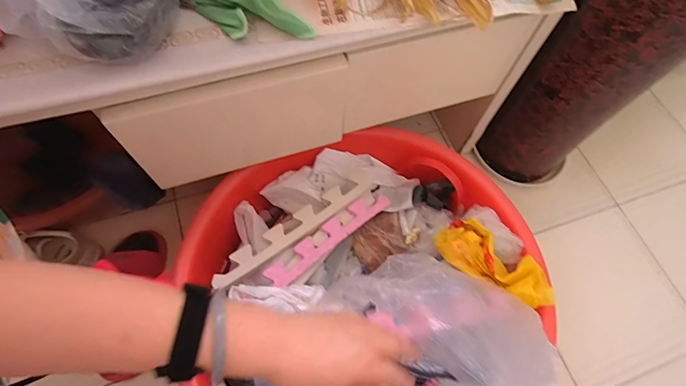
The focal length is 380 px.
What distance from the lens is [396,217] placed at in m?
0.636

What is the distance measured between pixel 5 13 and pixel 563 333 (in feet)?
3.085

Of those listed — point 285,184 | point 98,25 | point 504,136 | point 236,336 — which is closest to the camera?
point 236,336

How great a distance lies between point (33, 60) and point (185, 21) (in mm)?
155

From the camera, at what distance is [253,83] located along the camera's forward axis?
1.440 ft

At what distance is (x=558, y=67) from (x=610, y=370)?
1.859 ft

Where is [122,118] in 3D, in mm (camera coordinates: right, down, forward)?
(-239, -81, 412)

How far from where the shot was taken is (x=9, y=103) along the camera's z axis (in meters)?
0.359

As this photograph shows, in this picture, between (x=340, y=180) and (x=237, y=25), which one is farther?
(x=340, y=180)

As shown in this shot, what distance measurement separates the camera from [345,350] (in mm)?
325

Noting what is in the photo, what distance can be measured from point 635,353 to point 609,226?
10.23 inches

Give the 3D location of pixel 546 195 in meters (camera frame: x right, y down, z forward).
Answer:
(0.446, 0.005, 0.833)

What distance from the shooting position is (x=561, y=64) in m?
0.589

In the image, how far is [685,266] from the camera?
2.687 ft

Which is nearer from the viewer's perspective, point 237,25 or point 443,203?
point 237,25

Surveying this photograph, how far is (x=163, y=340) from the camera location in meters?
0.275

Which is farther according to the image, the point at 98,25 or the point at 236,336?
the point at 98,25

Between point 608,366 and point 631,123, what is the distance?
1.837ft

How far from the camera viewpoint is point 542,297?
511 millimetres

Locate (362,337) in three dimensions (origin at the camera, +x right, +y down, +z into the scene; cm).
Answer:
(1.7, 13.0, 34.2)

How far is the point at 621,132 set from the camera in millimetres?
900

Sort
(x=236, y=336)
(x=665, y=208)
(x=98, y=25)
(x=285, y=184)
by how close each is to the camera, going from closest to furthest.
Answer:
(x=236, y=336)
(x=98, y=25)
(x=285, y=184)
(x=665, y=208)

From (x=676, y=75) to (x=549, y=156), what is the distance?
2.039 ft
